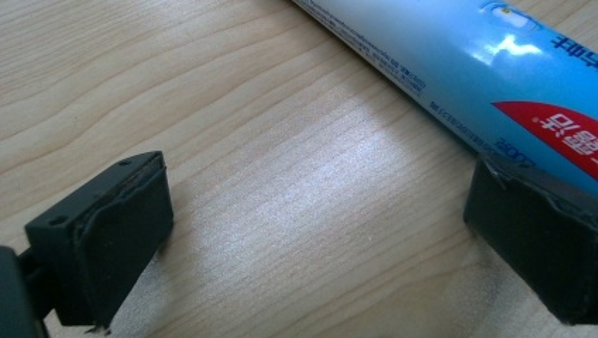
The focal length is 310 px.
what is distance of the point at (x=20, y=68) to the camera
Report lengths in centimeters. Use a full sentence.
In this image, the depth of the point at (x=20, y=68) is roughly 12.0 centimeters.
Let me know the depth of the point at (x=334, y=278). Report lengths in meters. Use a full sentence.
The point at (x=334, y=278) appears at a camera distance of 0.093 meters.
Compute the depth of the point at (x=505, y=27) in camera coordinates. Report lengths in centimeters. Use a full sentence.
In this image, the depth of the point at (x=505, y=27) is roughly 8.5 centimeters.
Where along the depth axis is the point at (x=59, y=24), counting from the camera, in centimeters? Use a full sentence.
Along the camera's viewing axis, the point at (x=59, y=24) is 12.9 centimeters out.
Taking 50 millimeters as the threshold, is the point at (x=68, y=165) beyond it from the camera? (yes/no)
Yes.
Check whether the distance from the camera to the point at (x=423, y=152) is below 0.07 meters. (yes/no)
No.
